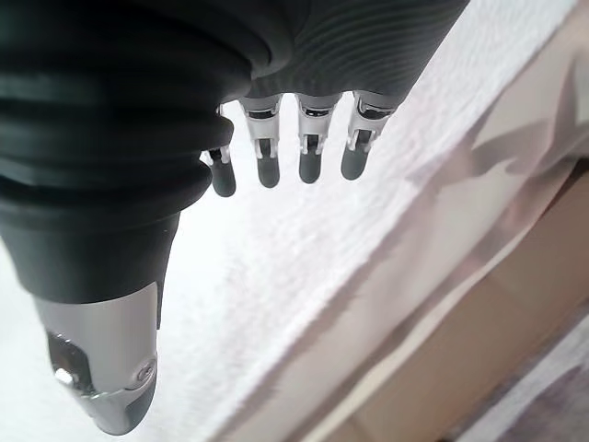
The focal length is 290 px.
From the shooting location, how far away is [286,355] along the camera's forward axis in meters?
0.266

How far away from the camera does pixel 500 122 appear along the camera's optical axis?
22.2 centimetres

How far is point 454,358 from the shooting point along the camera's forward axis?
0.946 ft

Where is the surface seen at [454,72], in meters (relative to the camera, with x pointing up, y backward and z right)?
(0.122, -0.218, 0.130)

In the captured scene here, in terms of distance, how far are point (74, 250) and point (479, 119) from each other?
10.56 inches

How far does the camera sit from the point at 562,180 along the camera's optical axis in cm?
27.2

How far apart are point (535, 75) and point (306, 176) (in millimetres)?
195

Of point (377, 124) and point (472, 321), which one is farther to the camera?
point (472, 321)

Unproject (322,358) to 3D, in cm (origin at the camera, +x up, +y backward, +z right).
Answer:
(-11.7, -27.6, 4.0)

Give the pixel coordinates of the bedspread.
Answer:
[304,266]

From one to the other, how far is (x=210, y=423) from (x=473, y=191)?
0.316m

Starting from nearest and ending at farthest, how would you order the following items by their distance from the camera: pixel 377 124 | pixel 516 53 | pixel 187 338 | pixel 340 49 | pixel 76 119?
1. pixel 76 119
2. pixel 340 49
3. pixel 377 124
4. pixel 516 53
5. pixel 187 338

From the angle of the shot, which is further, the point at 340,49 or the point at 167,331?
the point at 167,331

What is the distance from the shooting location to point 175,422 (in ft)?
0.924

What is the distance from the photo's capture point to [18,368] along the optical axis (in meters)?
0.328

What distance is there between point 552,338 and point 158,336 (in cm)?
36.4

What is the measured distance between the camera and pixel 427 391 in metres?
0.294

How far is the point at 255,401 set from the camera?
0.914ft
